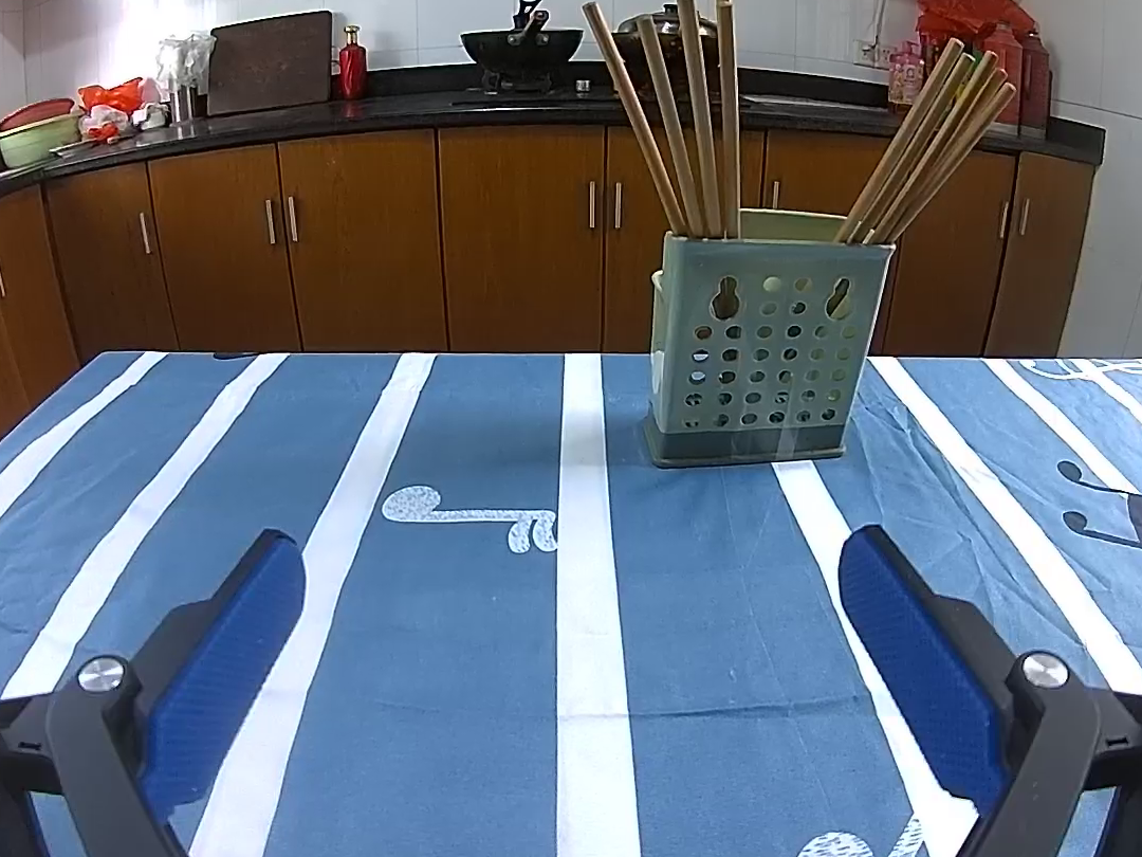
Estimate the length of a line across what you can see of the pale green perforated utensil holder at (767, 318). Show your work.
Actual size ≈ 15.7 cm
Edge pixels: (762, 461), (775, 211)
Size in pixels = √((775 - 762)² + (461 - 211)²) = 250 px
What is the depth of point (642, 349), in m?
1.65
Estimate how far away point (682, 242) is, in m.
0.33
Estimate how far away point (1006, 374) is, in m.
0.51
